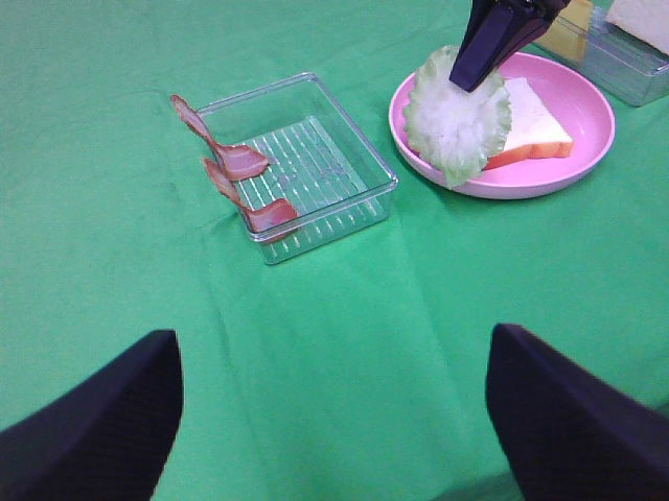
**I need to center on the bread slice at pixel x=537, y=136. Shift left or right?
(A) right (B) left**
A

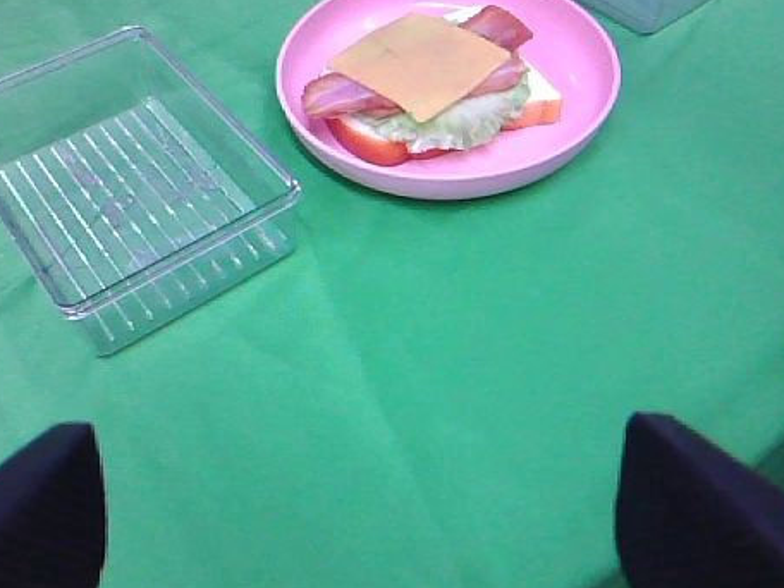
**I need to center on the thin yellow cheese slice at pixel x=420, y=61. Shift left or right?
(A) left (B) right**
B

